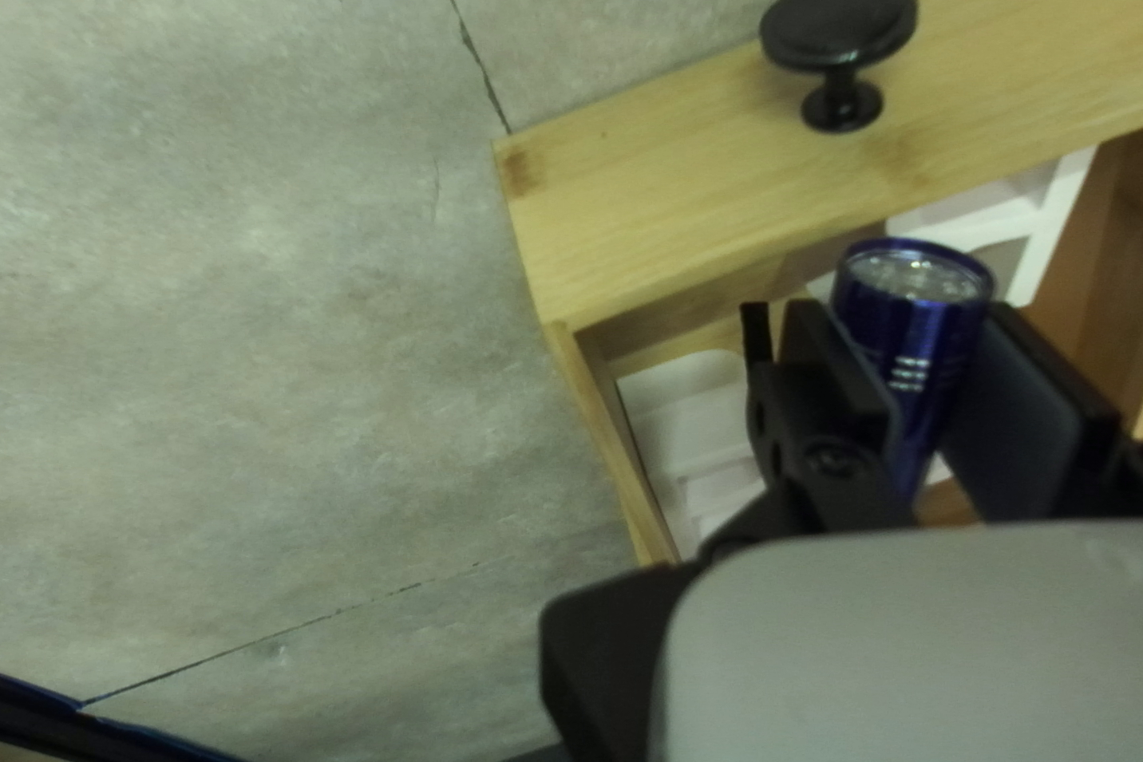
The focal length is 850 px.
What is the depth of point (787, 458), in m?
0.12
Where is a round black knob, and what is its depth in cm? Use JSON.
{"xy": [839, 24], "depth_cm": 16.4}
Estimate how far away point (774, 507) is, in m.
0.11
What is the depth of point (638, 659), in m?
0.10
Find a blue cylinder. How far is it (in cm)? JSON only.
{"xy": [913, 287], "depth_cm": 14.9}
